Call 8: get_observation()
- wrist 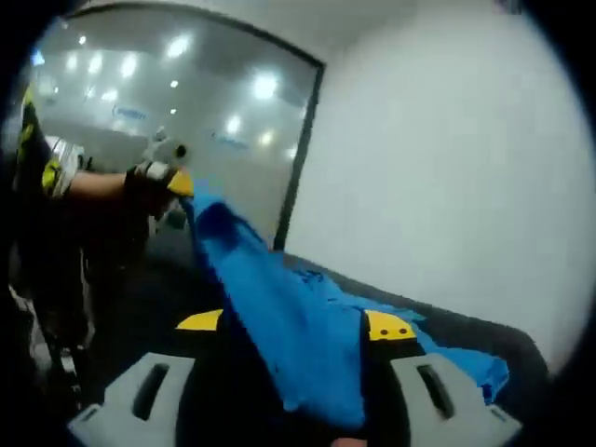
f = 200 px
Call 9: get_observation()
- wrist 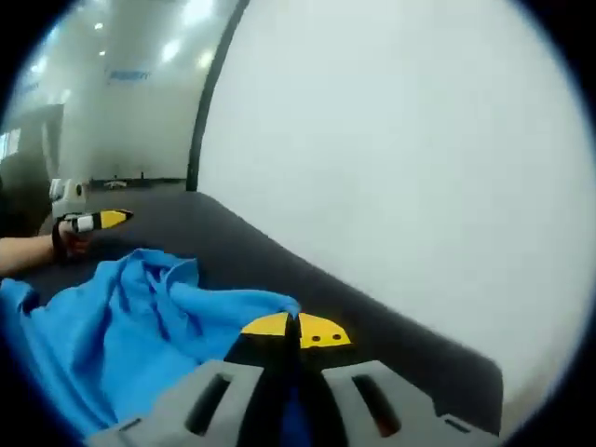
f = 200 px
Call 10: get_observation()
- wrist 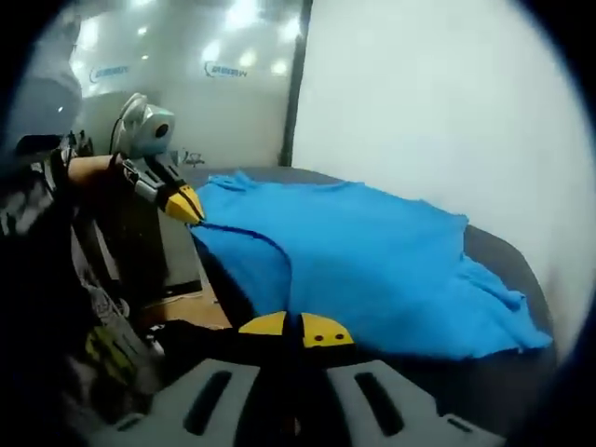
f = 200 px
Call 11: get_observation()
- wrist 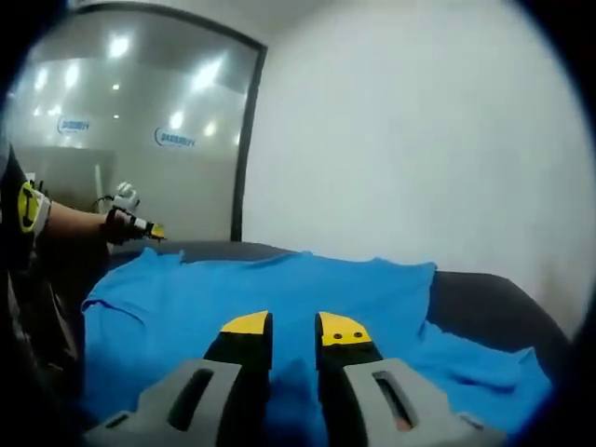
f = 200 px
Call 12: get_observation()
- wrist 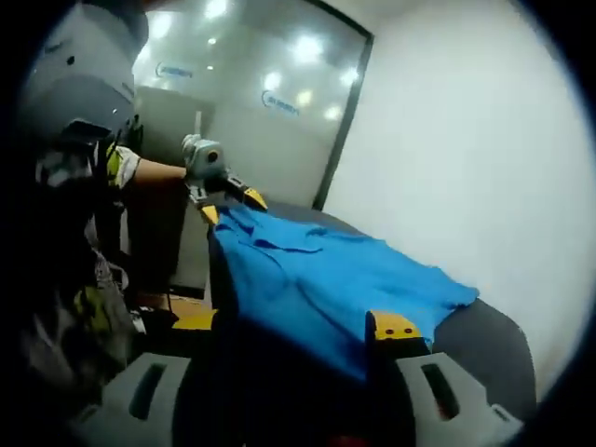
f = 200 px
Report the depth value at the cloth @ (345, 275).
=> 11 inches
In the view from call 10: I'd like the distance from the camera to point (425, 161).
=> 23 inches
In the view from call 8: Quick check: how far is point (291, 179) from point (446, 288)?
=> 40 inches
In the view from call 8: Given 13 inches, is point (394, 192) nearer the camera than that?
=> No
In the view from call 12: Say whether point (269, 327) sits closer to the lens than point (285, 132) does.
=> Yes
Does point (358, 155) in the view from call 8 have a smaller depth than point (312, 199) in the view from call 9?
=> No
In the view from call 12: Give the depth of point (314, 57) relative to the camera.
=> 37 inches
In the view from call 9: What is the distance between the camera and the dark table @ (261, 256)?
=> 17 inches
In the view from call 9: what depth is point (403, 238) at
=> 12 inches
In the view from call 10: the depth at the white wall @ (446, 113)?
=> 18 inches
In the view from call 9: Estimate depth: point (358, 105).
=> 12 inches
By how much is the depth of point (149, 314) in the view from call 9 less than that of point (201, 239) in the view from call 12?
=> 37 inches
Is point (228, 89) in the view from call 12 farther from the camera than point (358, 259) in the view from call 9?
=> Yes
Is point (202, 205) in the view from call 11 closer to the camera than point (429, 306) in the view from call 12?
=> No
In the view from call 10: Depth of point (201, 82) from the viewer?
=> 28 inches
